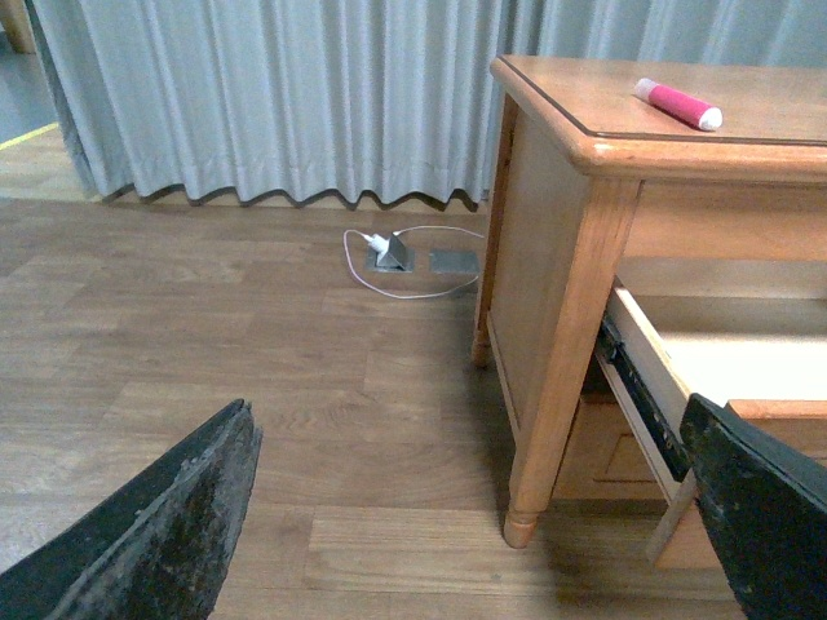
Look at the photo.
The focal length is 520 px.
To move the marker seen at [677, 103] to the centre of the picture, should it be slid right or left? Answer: left
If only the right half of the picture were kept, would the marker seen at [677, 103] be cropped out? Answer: no
